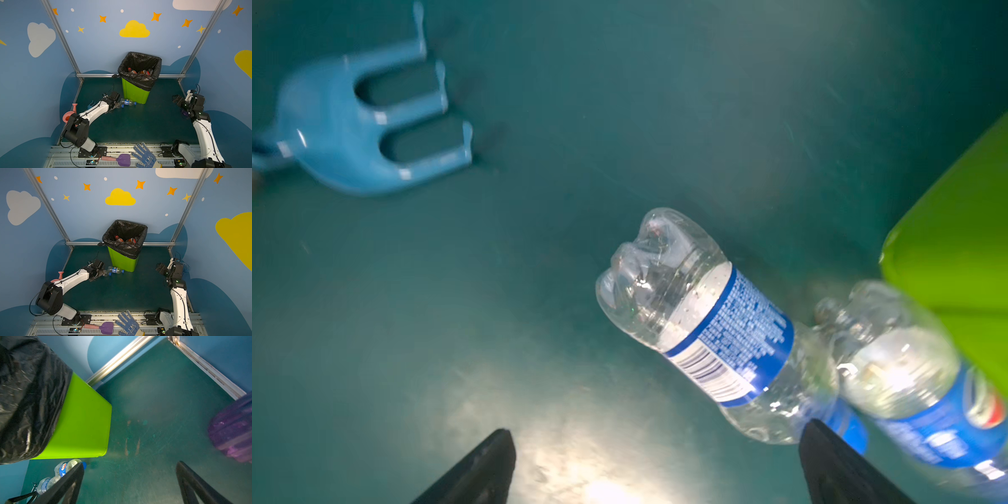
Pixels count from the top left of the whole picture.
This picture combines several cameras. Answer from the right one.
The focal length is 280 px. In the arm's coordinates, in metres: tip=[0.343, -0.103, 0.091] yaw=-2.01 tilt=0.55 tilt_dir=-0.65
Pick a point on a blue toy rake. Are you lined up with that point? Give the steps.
Blue toy rake: pixel (362, 127)
Spot straight below the gripper: (631, 372)
Gap right in the image ≈ -0.146 m
Gap up in the image ≈ 0.128 m
Image right, in the arm's axes = (cos(yaw), sin(yaw)) = (cos(-2.01), sin(-2.01)) = (-0.425, -0.905)
Image up, in the arm's axes = (-sin(yaw), cos(yaw)) = (0.905, -0.425)
Move = gap right · image right + gap up · image up = -0.146 · (-0.425, -0.905) + 0.128 · (0.905, -0.425) = (0.178, 0.078) m
Target = tip + move = (0.343, -0.103) + (0.178, 0.078) = (0.521, -0.025) m
Length of the move = √(0.178² + 0.078²) = 0.194 m
Lined up (within 0.02 m)? 0.194 ≥ 0.02, so no
